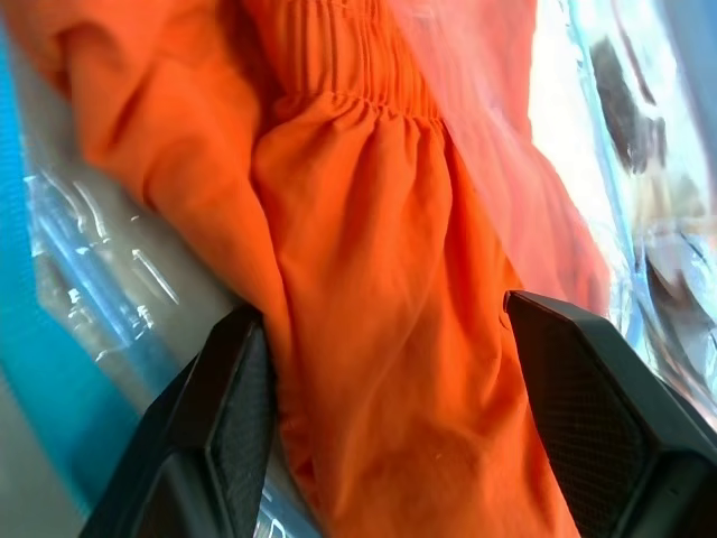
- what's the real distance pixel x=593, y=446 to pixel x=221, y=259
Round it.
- roughly 7 centimeters
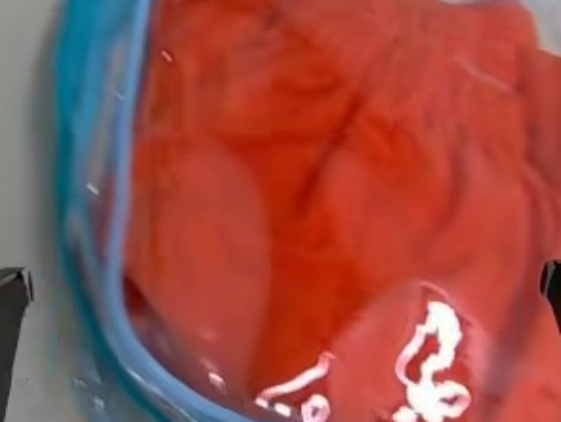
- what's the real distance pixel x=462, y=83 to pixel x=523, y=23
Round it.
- roughly 5 centimeters
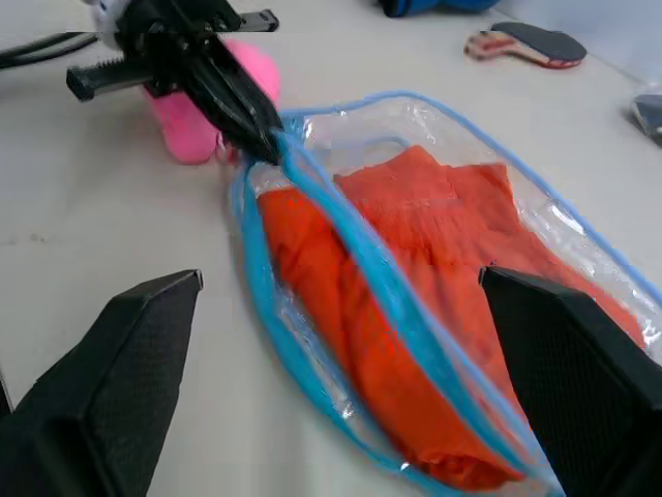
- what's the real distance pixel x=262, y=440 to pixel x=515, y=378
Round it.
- roughly 12 centimeters
